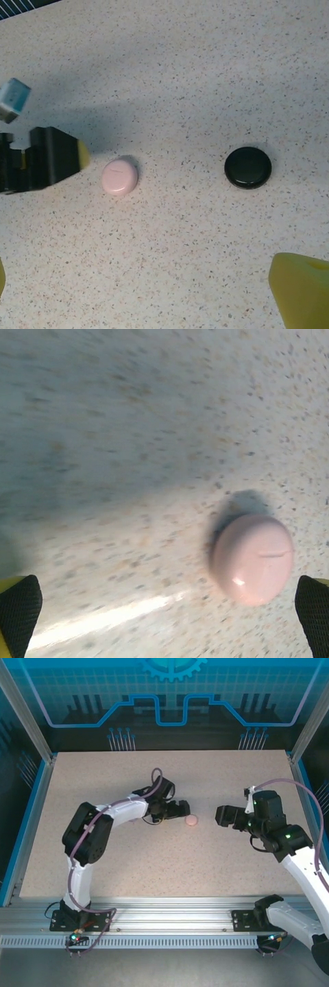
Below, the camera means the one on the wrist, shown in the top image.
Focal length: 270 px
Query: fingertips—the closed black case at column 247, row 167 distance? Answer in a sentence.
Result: It's 23.9 centimeters.
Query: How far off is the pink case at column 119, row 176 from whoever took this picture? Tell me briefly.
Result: Somewhere near 34.7 centimeters.
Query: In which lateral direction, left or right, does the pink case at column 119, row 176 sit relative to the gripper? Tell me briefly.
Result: Left, no doubt.
